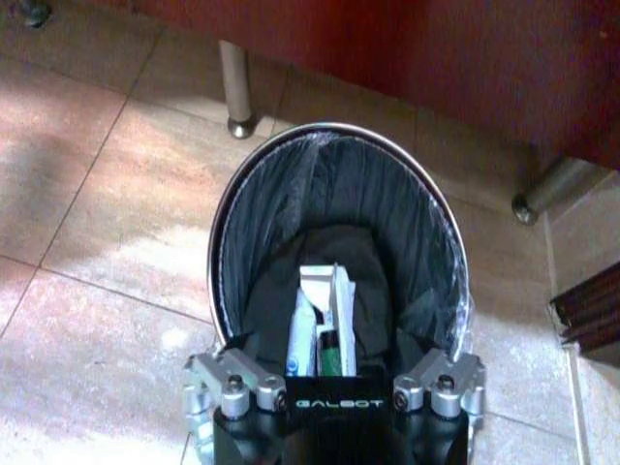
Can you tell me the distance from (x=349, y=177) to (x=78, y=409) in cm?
45.2

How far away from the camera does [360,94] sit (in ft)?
2.33

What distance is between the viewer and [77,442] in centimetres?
43.4

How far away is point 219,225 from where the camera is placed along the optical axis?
287 millimetres

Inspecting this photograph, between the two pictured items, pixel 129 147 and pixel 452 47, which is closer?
pixel 452 47

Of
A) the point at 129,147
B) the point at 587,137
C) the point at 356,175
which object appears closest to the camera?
the point at 356,175

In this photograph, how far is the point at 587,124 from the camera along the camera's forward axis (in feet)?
1.41

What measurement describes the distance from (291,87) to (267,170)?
41.3 cm

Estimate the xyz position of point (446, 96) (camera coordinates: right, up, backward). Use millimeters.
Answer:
(188, 150, -445)

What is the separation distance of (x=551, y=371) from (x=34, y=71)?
106.4 cm

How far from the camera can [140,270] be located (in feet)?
1.72

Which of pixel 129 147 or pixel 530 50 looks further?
pixel 129 147

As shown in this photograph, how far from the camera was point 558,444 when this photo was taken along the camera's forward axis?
49.9 cm

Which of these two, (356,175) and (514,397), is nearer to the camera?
(356,175)

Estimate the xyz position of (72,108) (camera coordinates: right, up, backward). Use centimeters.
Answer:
(-47.2, 19.1, -61.5)

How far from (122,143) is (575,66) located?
2.356 ft

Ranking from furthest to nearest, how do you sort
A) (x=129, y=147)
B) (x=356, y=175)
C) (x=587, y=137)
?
1. (x=129, y=147)
2. (x=587, y=137)
3. (x=356, y=175)

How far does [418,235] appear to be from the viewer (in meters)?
0.34

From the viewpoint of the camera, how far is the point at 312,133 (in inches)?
12.90

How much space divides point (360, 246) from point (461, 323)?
5.78 inches

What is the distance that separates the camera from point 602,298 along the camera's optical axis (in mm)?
488

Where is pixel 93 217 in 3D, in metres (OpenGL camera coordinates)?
(-0.382, 0.026, -0.546)

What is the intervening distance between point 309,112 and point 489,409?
20.92 inches
